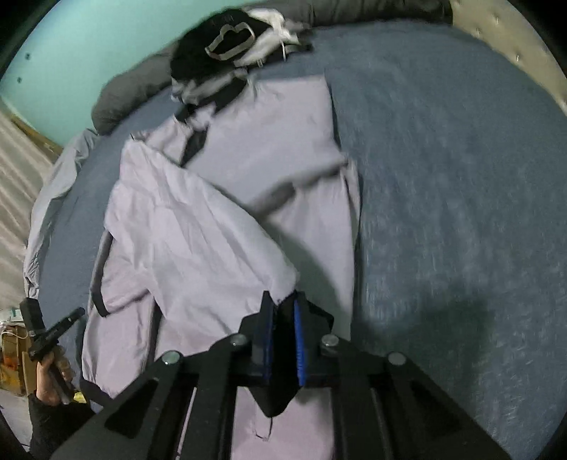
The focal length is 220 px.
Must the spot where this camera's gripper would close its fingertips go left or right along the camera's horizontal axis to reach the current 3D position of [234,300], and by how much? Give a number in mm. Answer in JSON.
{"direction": "left", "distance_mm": 40}

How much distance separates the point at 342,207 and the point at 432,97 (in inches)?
10.31

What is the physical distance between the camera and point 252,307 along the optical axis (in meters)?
0.16

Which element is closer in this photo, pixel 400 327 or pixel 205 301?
pixel 400 327

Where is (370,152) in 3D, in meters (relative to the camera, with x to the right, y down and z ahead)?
(0.102, -0.105, 0.226)

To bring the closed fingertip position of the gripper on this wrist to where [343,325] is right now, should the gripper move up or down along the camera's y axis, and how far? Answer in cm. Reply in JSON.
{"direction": "down", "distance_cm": 2.8}

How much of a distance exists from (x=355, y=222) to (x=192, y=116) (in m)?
0.42

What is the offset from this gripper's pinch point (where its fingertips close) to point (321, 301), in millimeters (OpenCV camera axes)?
(30, 11, 40)

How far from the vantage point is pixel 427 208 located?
0.571 feet

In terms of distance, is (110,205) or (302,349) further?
(110,205)

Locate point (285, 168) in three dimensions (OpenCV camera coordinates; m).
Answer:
(0.002, -0.078, 0.220)

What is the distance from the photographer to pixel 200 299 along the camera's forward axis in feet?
0.60

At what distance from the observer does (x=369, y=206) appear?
0.20 metres

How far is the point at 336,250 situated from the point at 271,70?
1.557 feet

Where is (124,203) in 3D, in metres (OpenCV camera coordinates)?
(-0.276, -0.069, 0.301)

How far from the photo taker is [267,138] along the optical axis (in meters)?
0.26

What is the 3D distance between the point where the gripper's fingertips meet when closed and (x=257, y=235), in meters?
0.06

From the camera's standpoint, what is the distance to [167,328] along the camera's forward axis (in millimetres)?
211

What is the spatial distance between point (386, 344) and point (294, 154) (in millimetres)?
205

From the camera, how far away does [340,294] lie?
6.49 inches

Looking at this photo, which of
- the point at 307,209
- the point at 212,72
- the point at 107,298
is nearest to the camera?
the point at 307,209

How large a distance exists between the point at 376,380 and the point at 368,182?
197 millimetres

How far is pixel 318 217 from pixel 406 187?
0.324 ft

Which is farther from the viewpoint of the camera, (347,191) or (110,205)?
(110,205)

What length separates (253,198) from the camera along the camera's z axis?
8.62 inches

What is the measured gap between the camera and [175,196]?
0.25 meters

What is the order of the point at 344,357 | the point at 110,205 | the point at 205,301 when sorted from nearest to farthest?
the point at 344,357 < the point at 205,301 < the point at 110,205
